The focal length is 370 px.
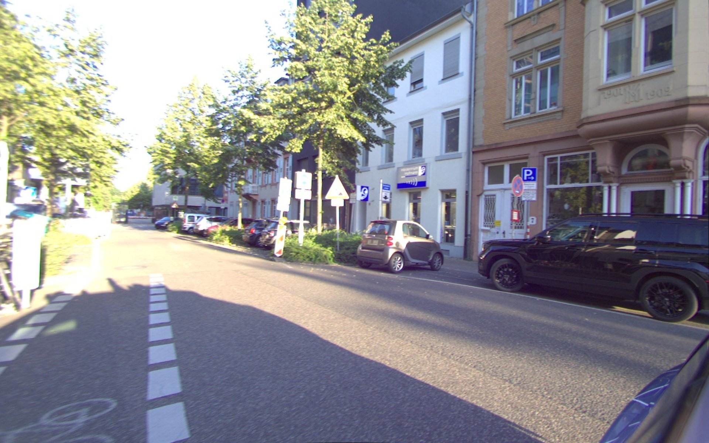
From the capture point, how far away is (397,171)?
62.8 ft

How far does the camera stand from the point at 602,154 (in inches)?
415

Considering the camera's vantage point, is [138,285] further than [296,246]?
No

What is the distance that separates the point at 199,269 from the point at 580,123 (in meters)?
11.6

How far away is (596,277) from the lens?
22.4 feet

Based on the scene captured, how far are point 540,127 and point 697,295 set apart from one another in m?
8.44

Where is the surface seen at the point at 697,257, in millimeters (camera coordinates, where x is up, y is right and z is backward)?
(-602, 5474, -5764)

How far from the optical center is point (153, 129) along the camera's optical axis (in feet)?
111

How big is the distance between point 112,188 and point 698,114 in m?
38.6

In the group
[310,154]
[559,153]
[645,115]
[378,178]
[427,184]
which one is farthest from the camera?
[310,154]

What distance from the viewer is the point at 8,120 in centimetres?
902

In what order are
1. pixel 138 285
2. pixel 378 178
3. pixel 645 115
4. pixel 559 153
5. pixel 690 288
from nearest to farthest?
pixel 690 288, pixel 138 285, pixel 645 115, pixel 559 153, pixel 378 178

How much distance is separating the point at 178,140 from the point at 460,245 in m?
27.8

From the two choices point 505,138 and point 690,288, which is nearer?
point 690,288

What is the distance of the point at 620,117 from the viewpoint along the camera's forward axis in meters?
9.86

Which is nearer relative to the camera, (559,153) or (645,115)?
(645,115)

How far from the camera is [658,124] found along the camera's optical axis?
935 centimetres

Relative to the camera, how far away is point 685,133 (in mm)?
9067

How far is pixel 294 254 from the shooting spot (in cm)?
1308

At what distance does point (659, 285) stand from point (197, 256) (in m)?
12.8

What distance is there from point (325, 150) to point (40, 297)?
10.8 metres

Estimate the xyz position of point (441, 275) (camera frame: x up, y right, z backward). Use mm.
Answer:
(-1552, 2525, -10071)

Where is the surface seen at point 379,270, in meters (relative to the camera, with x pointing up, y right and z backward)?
(-1.51, 0.88, -10.80)
